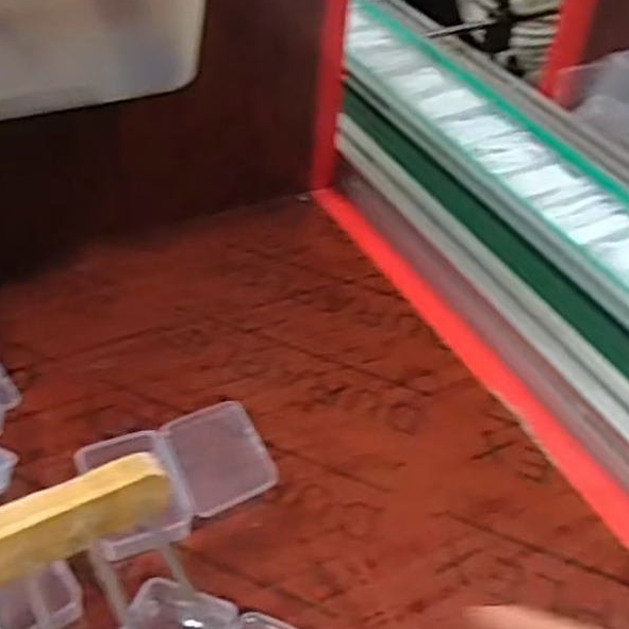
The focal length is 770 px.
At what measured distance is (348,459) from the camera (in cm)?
57.2

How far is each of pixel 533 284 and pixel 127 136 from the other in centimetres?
38.6

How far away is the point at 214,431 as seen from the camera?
56.6 centimetres

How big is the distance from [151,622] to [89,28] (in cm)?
37.0

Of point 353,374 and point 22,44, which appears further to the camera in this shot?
point 353,374

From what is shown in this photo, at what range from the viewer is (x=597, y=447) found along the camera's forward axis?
1.952 feet

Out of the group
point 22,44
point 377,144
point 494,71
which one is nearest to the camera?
point 22,44

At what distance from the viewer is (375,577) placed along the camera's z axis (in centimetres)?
50.7

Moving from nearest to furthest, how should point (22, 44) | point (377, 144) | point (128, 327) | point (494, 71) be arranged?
point (22, 44)
point (128, 327)
point (377, 144)
point (494, 71)

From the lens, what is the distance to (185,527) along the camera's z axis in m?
0.52

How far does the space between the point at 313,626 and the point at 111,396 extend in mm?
246

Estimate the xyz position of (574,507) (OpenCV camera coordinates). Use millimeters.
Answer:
(187, 139, 553)

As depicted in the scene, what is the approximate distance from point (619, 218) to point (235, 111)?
369 mm

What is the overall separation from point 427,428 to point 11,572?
0.35 meters

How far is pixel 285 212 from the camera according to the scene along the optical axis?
79.2 centimetres

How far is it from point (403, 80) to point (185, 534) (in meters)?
0.57

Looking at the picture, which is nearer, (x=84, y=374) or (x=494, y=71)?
(x=84, y=374)

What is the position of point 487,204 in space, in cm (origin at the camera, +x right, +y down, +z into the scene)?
(16.6, -10.5, 73.4)

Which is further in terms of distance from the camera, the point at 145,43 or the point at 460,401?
the point at 460,401

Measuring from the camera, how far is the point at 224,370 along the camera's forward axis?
0.64 meters

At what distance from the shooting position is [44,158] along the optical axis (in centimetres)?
67.6

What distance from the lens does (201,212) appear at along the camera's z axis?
77.3cm

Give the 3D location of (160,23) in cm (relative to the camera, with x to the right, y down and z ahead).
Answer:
(-10.1, -19.1, 50.2)
